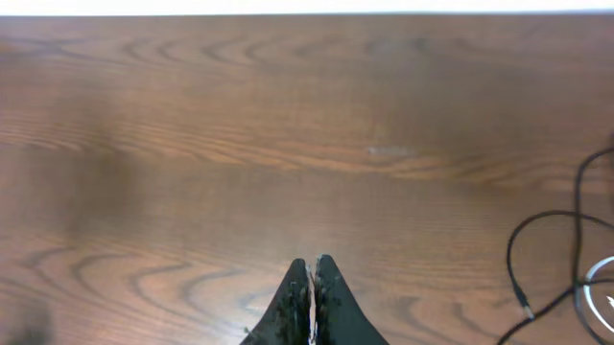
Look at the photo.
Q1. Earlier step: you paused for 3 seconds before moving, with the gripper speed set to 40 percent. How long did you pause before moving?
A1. 3 seconds

Q2. Please report the distance between the lens and the point at x=413, y=143. No need to be exact. Tell me briefly.
A2. The depth is 524 millimetres.

Q3. Estimate the true distance between the point at x=413, y=143 and the point at x=521, y=297. No need to be exact. Tell me briefly.
A3. Best guess: 269 millimetres.

Q4. Find the depth of the point at x=521, y=297. No need to be exact. Tell me briefly.
A4. About 426 millimetres from the camera.

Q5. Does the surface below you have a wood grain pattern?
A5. Yes, the surface shows a wood grain pattern.

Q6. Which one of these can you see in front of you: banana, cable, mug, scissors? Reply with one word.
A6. Cable

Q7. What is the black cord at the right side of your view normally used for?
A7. Carrying power or data

